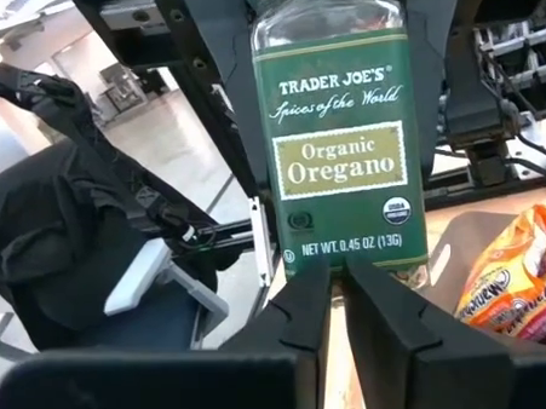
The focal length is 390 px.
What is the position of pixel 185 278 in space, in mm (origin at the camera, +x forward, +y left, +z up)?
(1160, 251, -217)

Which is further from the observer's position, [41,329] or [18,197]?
[41,329]

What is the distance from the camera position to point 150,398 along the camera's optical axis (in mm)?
37

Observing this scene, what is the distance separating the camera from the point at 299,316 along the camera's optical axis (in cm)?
6.8

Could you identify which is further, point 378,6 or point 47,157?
point 47,157

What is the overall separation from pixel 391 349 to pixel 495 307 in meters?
0.344

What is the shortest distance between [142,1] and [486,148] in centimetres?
51.9

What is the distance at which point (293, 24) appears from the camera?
0.338 feet

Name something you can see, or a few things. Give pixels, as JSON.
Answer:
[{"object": "glass oregano jar", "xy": [340, 163]}]

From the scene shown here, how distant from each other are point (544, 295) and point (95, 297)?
48.88 inches

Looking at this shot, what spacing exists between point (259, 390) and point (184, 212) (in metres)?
0.839

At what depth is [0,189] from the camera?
47.65 inches

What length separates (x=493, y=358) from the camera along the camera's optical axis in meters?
0.038

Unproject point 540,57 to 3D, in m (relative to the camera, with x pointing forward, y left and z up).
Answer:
(1.795, -1.293, 0.711)

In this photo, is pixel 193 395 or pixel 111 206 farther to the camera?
pixel 111 206

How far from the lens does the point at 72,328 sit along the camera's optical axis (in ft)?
4.370

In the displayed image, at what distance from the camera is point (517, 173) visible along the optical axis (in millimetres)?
538

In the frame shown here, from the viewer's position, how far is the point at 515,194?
53.8cm
